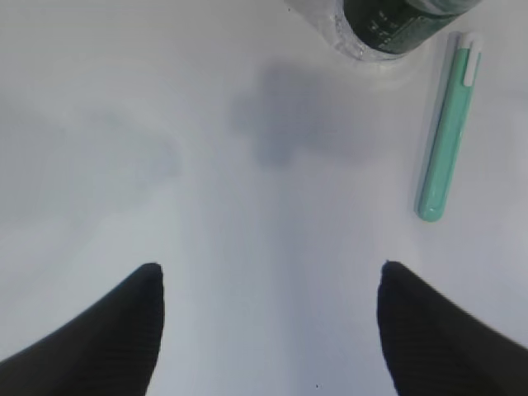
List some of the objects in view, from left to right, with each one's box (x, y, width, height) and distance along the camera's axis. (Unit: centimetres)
1. dark green bottle: [344, 0, 137, 55]; 21.1 cm
2. green pen: [417, 32, 66, 190]; 26.8 cm

